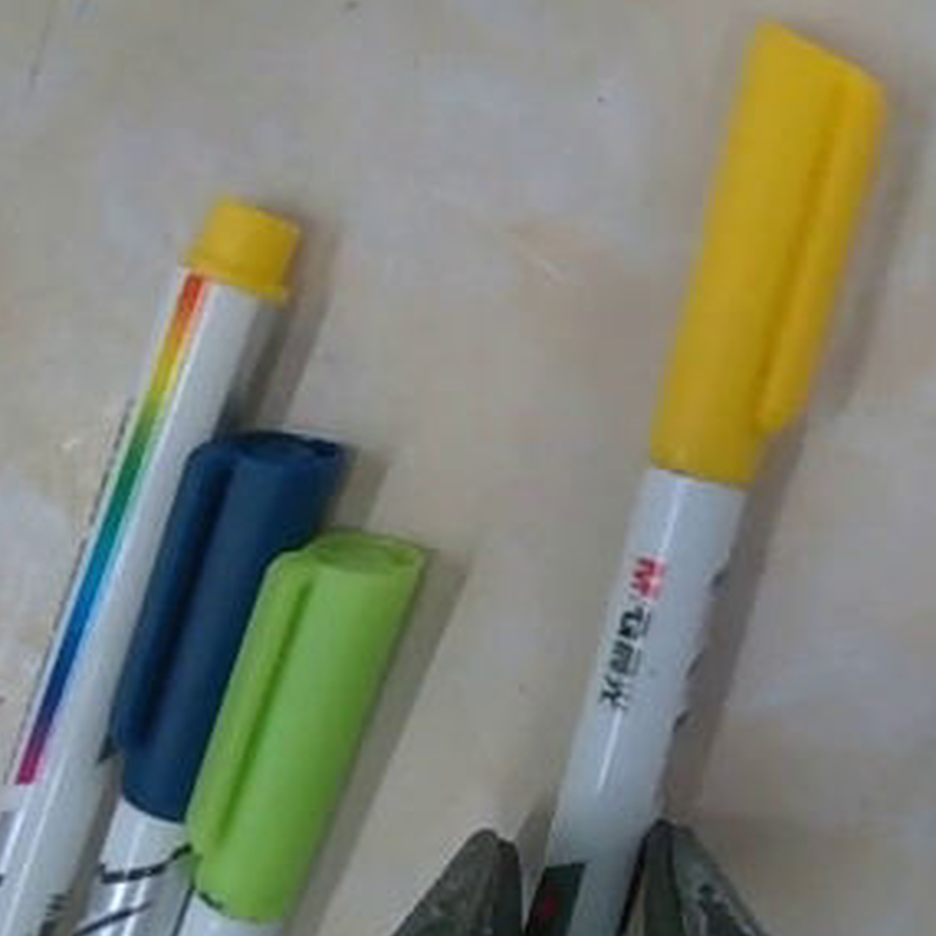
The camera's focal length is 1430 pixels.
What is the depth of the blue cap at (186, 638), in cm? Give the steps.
Actual size ≈ 3.9 cm
Edges: (121, 775), (284, 434)
Size in pixels = √((284 − 121)² + (775 − 434)²) = 378 px
Depth = focal length × actual size / size in pixels = 1430 × 3.9 / 378 = 14.8 cm
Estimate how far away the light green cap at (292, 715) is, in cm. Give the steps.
Actual size ≈ 4.1 cm
Edges: (223, 910), (358, 533)
Size in pixels = √((358 − 223)² + (910 − 533)²) = 400 px
Depth = focal length × actual size / size in pixels = 1430 × 4.1 / 400 = 14.7 cm
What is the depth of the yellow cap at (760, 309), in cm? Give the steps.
Actual size ≈ 4.0 cm
Edges: (717, 482), (825, 49)
Size in pixels = √((825 − 717)² + (482 − 49)²) = 446 px
Depth = focal length × actual size / size in pixels = 1430 × 4.0 / 446 = 12.8 cm
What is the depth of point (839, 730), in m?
0.146
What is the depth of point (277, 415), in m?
0.148
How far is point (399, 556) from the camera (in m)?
0.145
